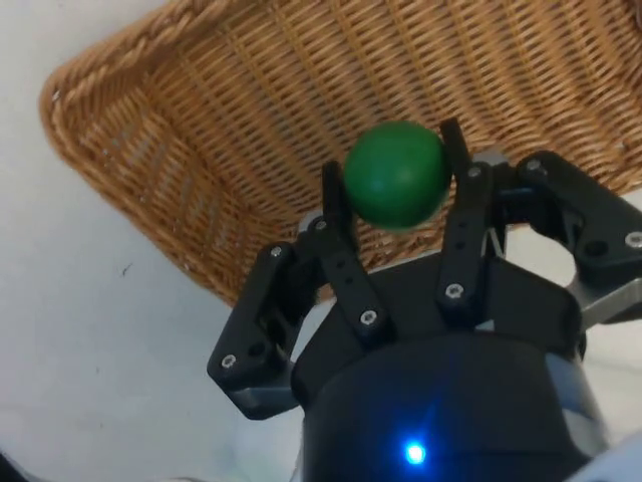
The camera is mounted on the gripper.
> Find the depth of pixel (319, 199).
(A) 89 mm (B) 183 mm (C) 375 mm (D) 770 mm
(C)
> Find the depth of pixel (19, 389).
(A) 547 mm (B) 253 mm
(A)
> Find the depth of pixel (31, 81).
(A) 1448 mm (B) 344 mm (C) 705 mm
(B)
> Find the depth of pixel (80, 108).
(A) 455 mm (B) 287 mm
(B)
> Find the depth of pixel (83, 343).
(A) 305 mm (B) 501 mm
(B)
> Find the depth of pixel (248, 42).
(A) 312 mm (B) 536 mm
(A)
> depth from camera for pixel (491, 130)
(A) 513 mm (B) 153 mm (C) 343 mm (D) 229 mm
(C)
